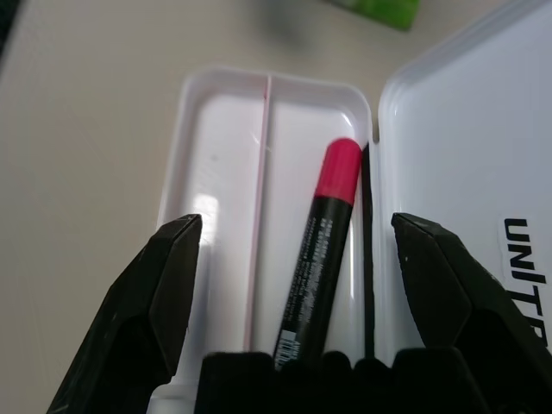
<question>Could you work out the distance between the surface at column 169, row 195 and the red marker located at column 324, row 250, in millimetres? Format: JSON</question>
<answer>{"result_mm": 72}</answer>
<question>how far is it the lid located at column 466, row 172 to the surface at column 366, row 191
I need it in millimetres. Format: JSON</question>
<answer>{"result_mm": 43}</answer>
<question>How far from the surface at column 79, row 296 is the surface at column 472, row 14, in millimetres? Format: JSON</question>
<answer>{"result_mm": 263}</answer>
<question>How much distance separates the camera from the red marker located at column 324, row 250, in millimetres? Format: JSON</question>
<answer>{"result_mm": 136}</answer>
